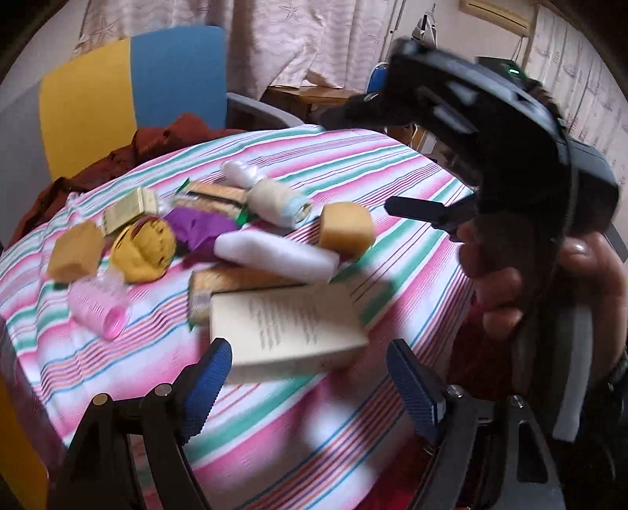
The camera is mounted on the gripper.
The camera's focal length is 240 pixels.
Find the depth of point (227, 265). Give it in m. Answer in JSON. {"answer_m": 0.226}
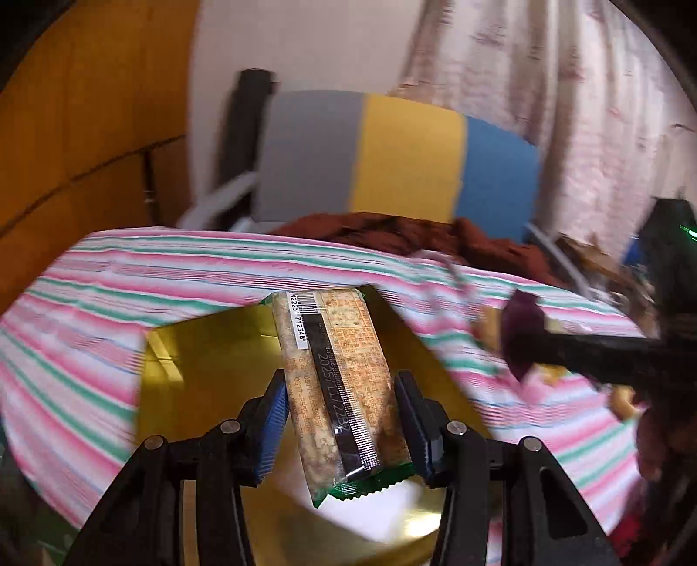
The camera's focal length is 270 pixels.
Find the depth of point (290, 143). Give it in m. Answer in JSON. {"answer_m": 0.850}
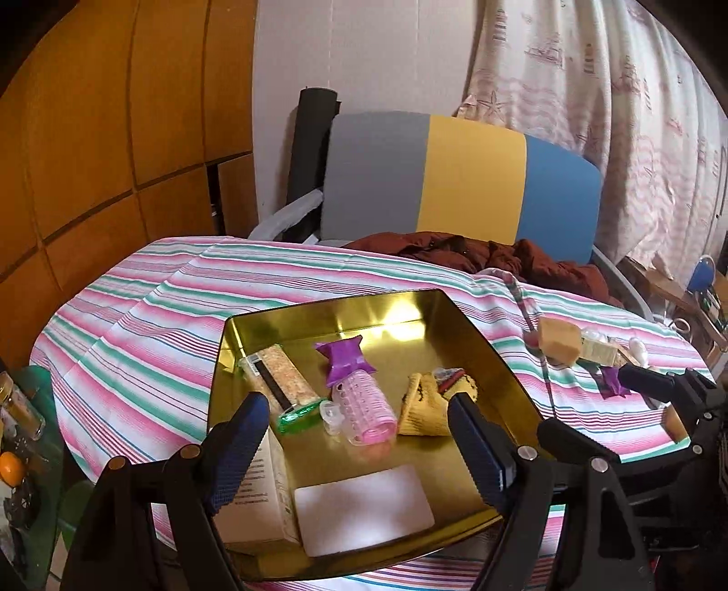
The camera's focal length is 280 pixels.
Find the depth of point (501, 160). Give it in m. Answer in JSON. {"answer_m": 0.801}
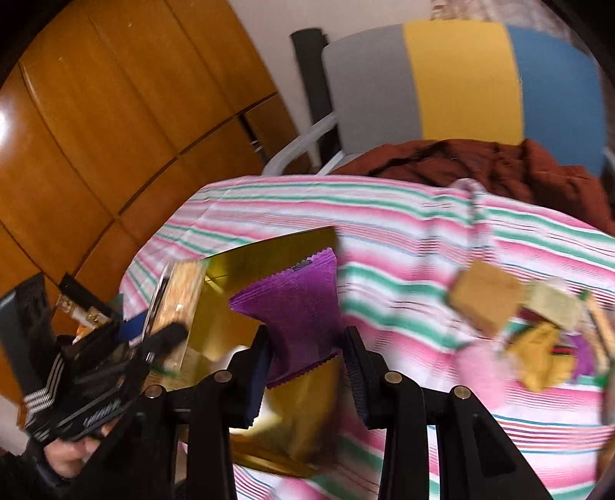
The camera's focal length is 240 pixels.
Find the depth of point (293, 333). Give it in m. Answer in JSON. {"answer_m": 0.109}
